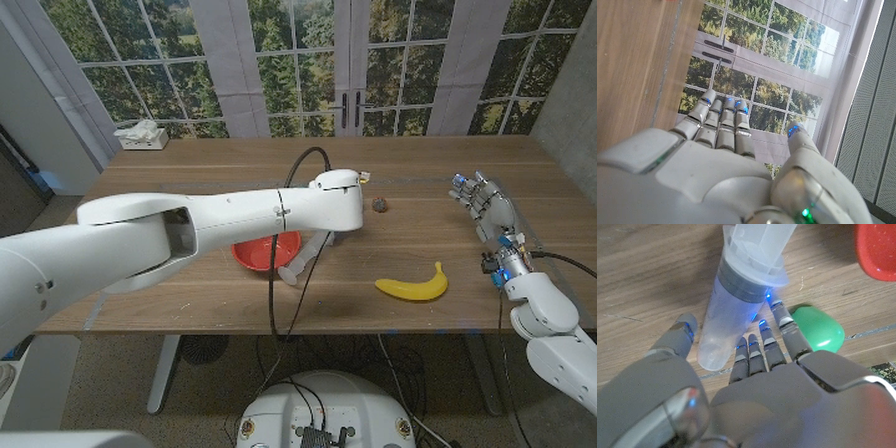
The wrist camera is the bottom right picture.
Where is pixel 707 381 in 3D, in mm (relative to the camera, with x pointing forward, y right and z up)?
(357, -98, -108)

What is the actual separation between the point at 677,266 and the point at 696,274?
1.8 cm

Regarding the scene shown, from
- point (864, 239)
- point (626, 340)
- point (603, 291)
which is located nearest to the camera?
point (864, 239)

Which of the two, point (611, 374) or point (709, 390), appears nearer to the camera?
point (611, 374)

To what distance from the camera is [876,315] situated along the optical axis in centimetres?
25.2

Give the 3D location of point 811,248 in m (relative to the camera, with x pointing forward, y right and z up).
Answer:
(0.143, 0.068, 0.083)

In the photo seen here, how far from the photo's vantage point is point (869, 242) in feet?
0.392

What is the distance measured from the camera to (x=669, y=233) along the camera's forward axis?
119 mm

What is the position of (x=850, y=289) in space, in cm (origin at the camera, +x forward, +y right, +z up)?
(19.4, 14.8, 6.1)

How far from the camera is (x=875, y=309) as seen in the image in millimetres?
238

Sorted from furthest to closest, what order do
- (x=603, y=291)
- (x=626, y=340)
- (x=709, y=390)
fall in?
(x=709, y=390) → (x=626, y=340) → (x=603, y=291)

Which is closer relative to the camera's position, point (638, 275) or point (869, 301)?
point (638, 275)

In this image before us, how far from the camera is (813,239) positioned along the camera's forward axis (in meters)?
0.137

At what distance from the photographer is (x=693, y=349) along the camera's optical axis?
0.794 ft

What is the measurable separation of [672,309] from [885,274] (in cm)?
21.8

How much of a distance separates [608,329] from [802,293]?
0.254m

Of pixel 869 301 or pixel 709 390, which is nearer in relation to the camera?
pixel 869 301

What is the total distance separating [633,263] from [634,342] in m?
0.121

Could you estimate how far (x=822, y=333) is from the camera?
0.167 metres

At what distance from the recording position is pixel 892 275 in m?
0.116

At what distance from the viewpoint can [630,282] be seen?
144 millimetres

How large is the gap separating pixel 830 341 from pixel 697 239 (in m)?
0.173

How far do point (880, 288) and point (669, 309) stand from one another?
0.295 metres
